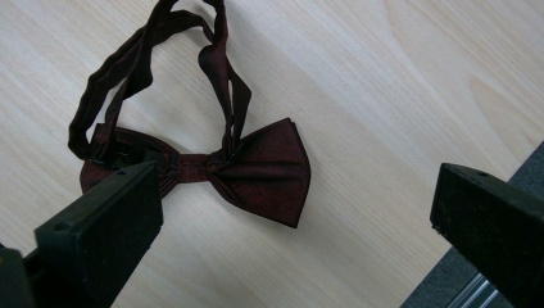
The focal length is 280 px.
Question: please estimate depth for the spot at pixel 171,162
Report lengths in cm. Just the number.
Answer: 14.4

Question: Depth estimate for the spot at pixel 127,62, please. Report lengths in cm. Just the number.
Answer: 15.7

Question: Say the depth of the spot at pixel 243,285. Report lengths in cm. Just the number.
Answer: 16.5

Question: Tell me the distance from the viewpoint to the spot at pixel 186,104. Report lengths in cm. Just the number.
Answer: 16.2

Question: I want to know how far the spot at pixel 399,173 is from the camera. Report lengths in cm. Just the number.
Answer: 16.7

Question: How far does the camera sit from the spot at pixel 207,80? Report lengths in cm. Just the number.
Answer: 16.2

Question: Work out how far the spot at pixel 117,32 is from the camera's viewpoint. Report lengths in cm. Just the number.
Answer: 16.0

